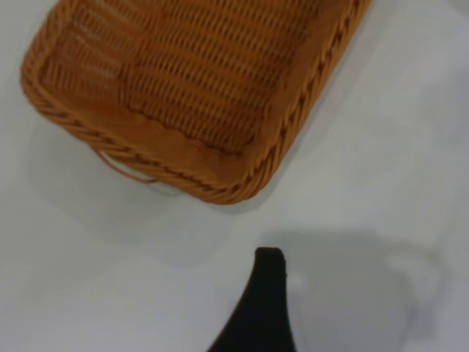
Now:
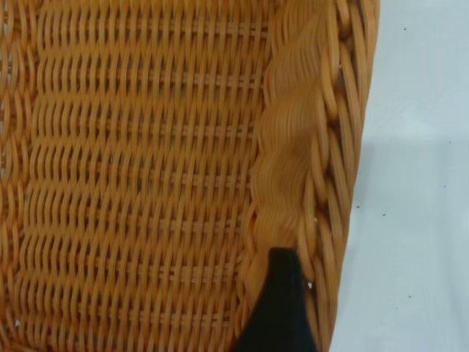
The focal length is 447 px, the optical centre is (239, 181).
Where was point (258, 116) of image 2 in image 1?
[309, 23]
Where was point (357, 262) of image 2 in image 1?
[332, 119]
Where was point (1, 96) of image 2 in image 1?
out of view
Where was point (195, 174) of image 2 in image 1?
[262, 42]
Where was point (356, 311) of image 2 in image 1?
[322, 145]
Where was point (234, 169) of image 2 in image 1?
[285, 46]
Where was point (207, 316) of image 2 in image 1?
[239, 121]
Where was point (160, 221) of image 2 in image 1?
[233, 62]
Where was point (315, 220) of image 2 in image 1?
[329, 43]
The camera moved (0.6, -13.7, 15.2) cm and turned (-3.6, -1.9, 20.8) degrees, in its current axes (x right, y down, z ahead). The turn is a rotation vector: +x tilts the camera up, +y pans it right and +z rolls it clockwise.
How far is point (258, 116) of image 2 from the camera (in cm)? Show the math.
Same point in image 1: (309, 23)
Lens distortion: small
With the camera's turn undone = (309, 23) rotated by (3.6, 1.9, -20.8) degrees = (258, -27)
Parallax in y = -27 - 116 = -143 px
Pixels from centre = -27 - 181 = -208 px
Depth = (focal length · move down - pixels from centre · move ahead) / parallax = (447 · (-13.7) - (-208) · 15.2) / (-143) = (-6123.9 - (-3161.6)) / (-143) = -2962.3 / (-143) = 20.7 cm
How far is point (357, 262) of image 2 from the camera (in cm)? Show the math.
Same point in image 1: (332, 119)
Lens distortion: small
With the camera's turn undone = (332, 119) rotated by (3.6, 1.9, -20.8) degrees = (315, 58)
Parallax in y = 58 - 262 = -204 px
Pixels from centre = 58 - 181 = -123 px
Depth = (focal length · move down - pixels from centre · move ahead) / parallax = (447 · (-13.7) - (-123) · 15.2) / (-204) = (-6123.9 - (-1869.6)) / (-204) = -4254.3 / (-204) = 20.9 cm
